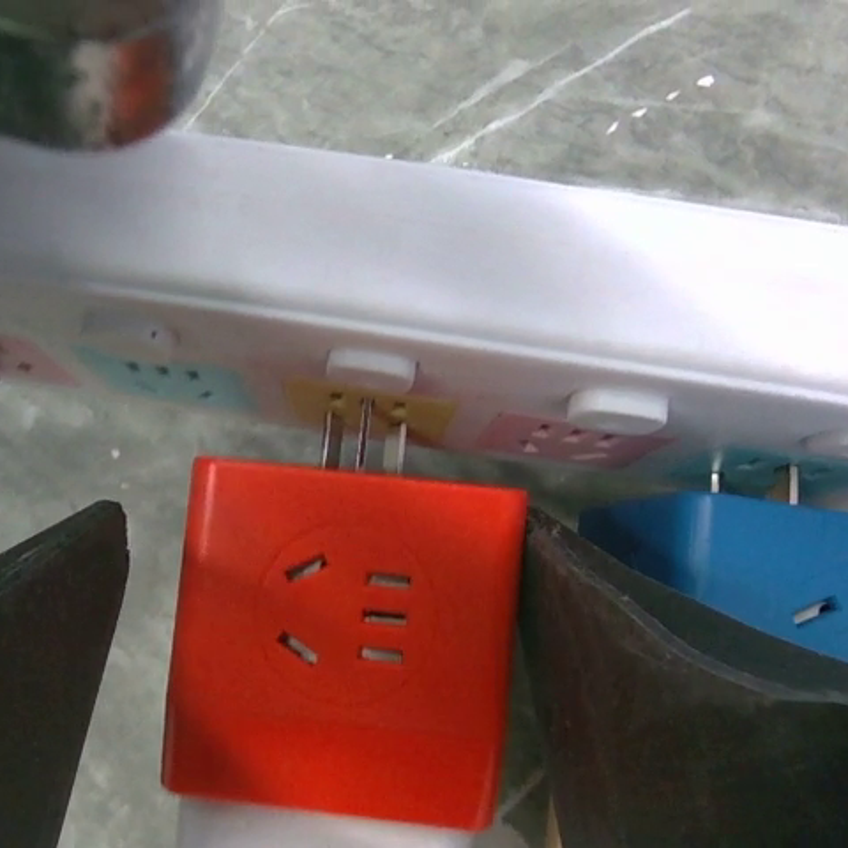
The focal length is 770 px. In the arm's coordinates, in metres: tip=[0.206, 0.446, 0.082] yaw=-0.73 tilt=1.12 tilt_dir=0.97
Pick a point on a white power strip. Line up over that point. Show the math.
White power strip: pixel (170, 269)
Going straight down, the gripper lands at: (313, 516)
Error right in the picture ≈ -0.009 m
Error up in the picture ≈ 0.032 m
Picture right, in the arm's axes = (cos(yaw), sin(yaw)) = (cos(-0.73), sin(-0.73)) = (0.745, -0.667)
Picture up, in the arm's axes = (-sin(yaw), cos(yaw)) = (0.667, 0.745)
Move = error right * picture right + error up * picture up = -0.009 * (0.745, -0.667) + 0.032 * (0.667, 0.745) = (0.015, 0.030) m
Target = tip + move = (0.206, 0.446) + (0.015, 0.030) = (0.221, 0.476) m
Distance to move = sqrt(0.015^2 + 0.030^2) = 0.034 m
Lined up already (within 0.02 m)? 0.034 >= 0.02, so no
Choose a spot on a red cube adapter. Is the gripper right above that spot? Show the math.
Red cube adapter: pixel (352, 569)
Going straight down, the gripper lands at: (313, 516)
Error right in the picture ≈ 0.011 m
Error up in the picture ≈ -0.011 m
Picture right, in the arm's axes = (cos(yaw), sin(yaw)) = (cos(-0.73), sin(-0.73)) = (0.745, -0.667)
Picture up, in the arm's axes = (-sin(yaw), cos(yaw)) = (0.667, 0.745)
Move = error right * picture right + error up * picture up = 0.011 * (0.745, -0.667) + (-0.011) * (0.667, 0.745) = (0.001, -0.016) m
Target = tip + move = (0.206, 0.446) + (0.001, -0.016) = (0.207, 0.430) m
Distance to move = sqrt(0.001^2 + (-0.016)^2) = 0.016 m
Lined up (within 0.02 m)? 0.016 < 0.02, so yes
